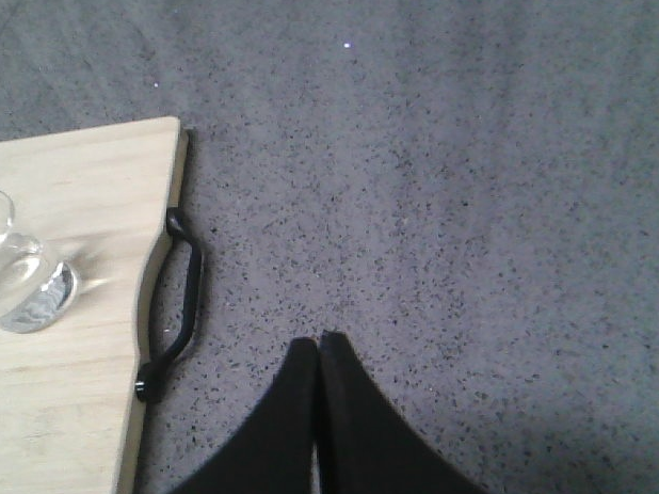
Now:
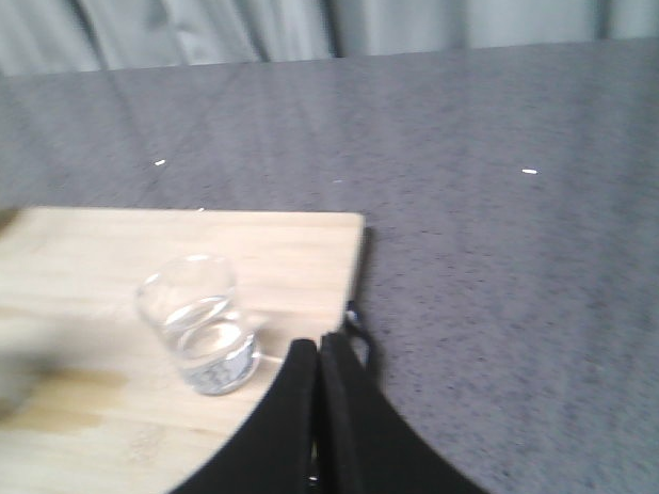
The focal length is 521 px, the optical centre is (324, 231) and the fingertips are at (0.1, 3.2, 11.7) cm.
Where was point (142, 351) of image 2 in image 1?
out of view
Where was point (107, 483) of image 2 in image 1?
out of view
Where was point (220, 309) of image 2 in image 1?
[18, 245]
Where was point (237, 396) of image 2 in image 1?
[57, 327]
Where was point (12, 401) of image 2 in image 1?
out of view
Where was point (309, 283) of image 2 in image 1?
[127, 198]
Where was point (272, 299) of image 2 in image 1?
[87, 222]
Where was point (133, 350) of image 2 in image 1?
out of view
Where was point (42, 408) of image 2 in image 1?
out of view
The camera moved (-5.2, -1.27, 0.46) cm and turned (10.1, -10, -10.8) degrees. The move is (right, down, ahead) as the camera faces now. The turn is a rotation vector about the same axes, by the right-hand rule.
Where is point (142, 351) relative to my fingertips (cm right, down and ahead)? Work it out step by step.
Match in image 1: out of view, so can't triangulate
Depth by eye: about 30.2 cm
Right of the camera: about -10.4 cm
Down from the camera: about 6.9 cm
From the fingertips = (right, down, depth) - fingertips = (-10.4, 6.9, 30.2) - (0.1, 3.2, 11.7) = (-10.5, 3.7, 18.5) cm
If I closed now, would that point be between the fingertips? no
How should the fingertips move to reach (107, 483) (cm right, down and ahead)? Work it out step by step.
Match in image 1: out of view, so can't triangulate
Depth by eye: about 24.3 cm
Right of the camera: about -10.0 cm
Down from the camera: about 11.6 cm
From the fingertips = (right, down, depth) - fingertips = (-10.0, 11.6, 24.3) - (0.1, 3.2, 11.7) = (-10.1, 8.4, 12.6) cm
If I closed now, would that point be between the fingertips? no
